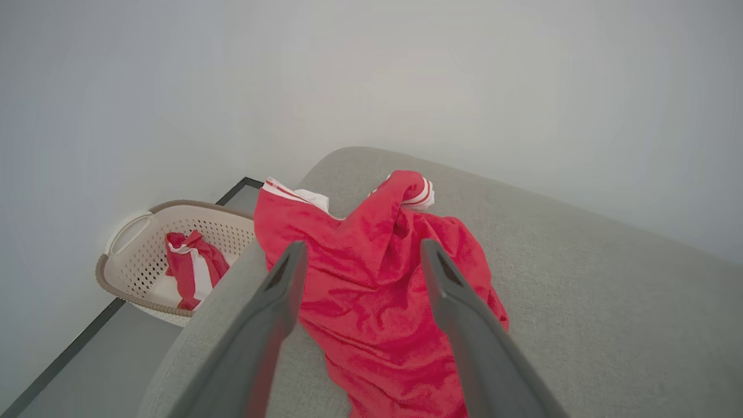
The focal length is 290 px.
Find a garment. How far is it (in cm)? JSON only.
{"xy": [371, 291], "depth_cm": 26.5}
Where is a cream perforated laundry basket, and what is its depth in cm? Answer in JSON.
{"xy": [130, 232], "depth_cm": 56.3}
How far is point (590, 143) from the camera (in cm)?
52.3
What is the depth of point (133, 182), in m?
0.549
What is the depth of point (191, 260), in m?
0.643
